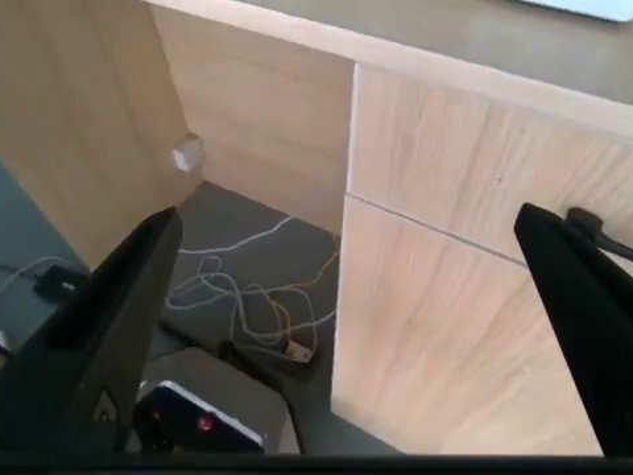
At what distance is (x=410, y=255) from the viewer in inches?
17.31

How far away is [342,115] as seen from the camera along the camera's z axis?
99.3 centimetres

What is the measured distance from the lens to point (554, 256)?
104 millimetres

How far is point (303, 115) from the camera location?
105.5 centimetres

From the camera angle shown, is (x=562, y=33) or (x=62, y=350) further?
(x=562, y=33)

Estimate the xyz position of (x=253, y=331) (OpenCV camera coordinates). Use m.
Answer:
(-0.169, 0.258, 1.197)

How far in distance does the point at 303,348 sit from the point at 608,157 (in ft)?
3.234

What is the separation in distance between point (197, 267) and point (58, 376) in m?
1.285

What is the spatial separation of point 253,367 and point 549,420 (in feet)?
2.437

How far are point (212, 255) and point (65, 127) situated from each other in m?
0.521

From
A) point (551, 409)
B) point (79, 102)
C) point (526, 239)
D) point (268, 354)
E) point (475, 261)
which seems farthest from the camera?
point (268, 354)

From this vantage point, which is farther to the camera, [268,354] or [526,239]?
[268,354]

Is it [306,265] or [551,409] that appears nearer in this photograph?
[551,409]

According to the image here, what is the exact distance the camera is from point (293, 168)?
48.06 inches

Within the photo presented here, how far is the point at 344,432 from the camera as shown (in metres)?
1.039

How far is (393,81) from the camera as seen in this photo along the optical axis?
0.923 ft

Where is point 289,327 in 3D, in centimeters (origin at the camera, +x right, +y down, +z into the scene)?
(-7.2, 24.7, 119.4)

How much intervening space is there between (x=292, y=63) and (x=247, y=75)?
0.147 m

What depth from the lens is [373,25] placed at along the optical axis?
28.1 centimetres

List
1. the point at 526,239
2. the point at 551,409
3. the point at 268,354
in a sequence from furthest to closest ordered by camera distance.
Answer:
the point at 268,354 → the point at 551,409 → the point at 526,239

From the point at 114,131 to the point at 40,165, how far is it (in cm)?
19.7

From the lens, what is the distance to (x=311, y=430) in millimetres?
1049

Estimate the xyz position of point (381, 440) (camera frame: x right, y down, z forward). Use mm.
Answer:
(154, 476, 1029)
